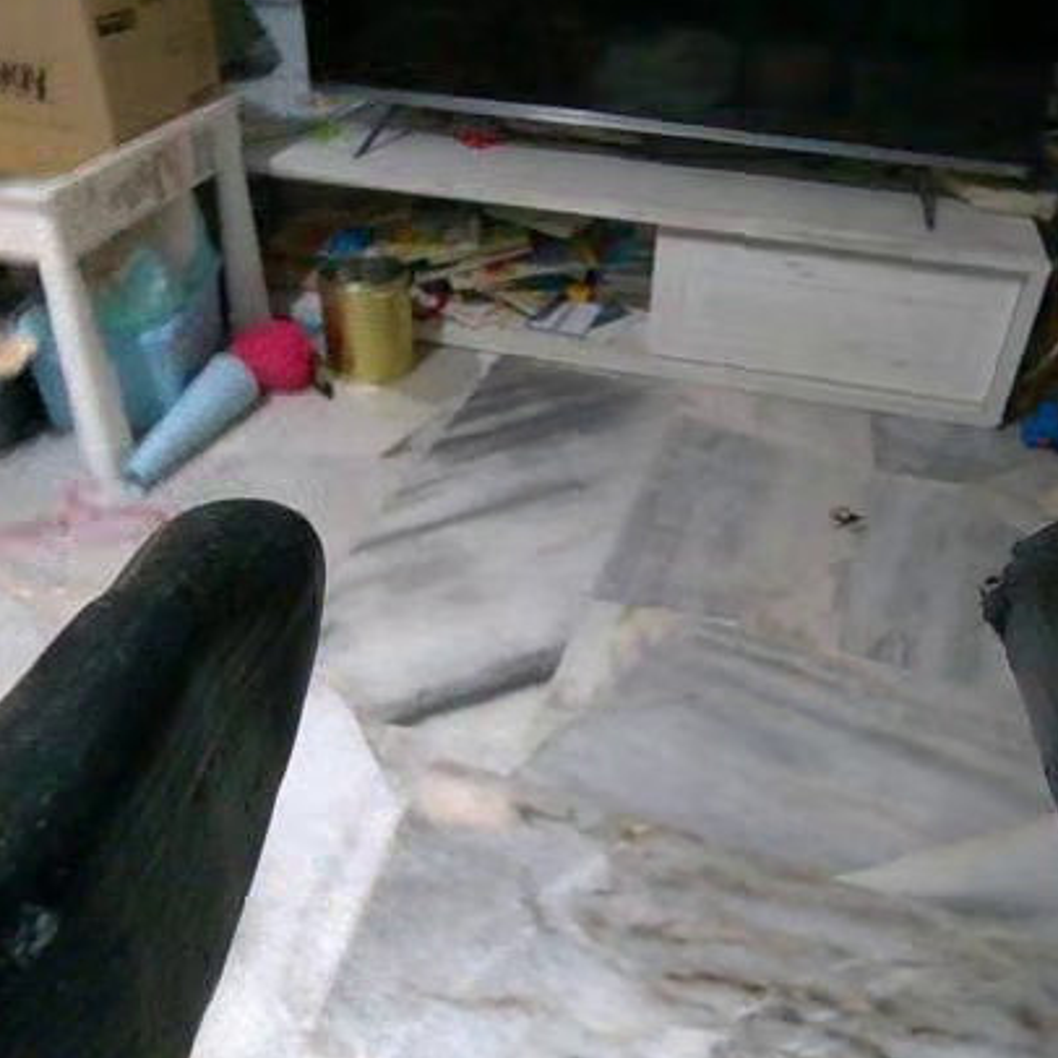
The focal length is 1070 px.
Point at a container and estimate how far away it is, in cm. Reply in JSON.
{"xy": [366, 287], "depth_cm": 154.4}
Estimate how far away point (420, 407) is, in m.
1.565
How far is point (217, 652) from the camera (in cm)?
7.6
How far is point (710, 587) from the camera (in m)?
1.261
